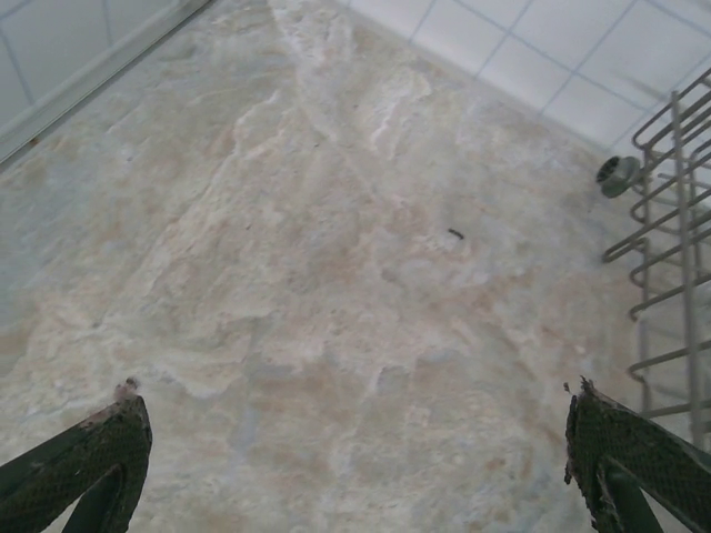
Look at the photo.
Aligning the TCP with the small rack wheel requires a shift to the right.
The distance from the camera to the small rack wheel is 0.342 m.
